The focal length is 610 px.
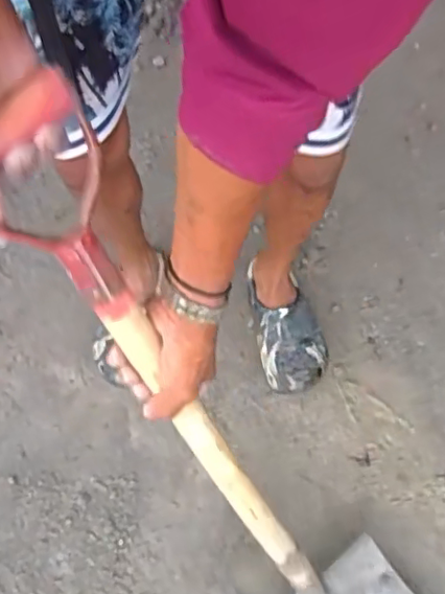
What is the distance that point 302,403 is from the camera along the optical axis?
107.9 cm

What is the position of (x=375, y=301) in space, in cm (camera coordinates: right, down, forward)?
(27.8, 1.6, 116.3)

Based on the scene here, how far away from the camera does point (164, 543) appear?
0.967 m

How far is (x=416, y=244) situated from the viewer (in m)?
1.214

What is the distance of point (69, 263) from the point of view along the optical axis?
1.543ft

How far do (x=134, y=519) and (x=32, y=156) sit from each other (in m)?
0.731

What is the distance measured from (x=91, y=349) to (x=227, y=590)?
476 mm

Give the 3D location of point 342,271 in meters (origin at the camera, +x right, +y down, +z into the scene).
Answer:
(0.219, -0.041, 1.177)

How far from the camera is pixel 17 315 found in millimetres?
1110

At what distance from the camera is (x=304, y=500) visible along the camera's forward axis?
102.0cm

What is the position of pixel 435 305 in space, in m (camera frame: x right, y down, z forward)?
(0.386, 0.024, 1.169)

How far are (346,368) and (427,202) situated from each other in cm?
38.5

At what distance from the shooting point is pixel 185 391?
52.4cm

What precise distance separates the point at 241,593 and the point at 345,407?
36.6 centimetres

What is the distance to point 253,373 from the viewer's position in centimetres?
107.5

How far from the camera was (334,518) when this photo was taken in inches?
39.72

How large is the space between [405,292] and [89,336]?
592mm

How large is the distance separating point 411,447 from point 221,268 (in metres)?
0.727
